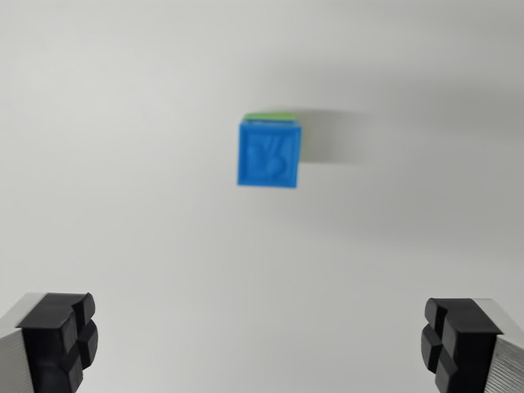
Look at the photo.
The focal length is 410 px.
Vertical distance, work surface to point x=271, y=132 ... 0.108 m
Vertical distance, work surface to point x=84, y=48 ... 0.000 m
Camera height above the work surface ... 0.465 m
